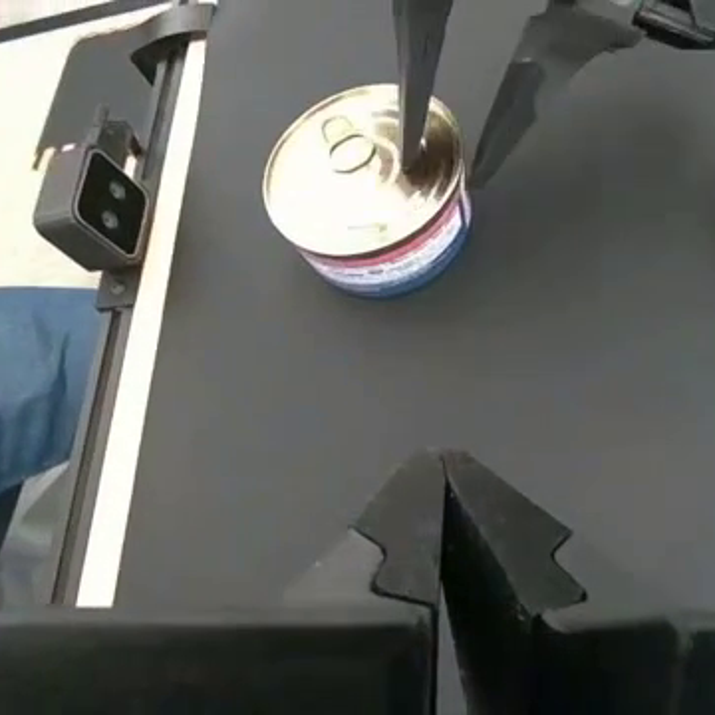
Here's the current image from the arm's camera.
Q: Judging by the image, how wide do you think the blue-and-red-labelled tin at (372, 221) is? Use a full sentence.
A: Width-wise, the blue-and-red-labelled tin at (372, 221) comes in at 8.2 centimeters.
Q: How far does the blue-and-red-labelled tin at (372, 221) lie from the point of view of this shot? Use a full sentence.
A: Looking through the camera, the blue-and-red-labelled tin at (372, 221) is about 25.3 centimeters away.
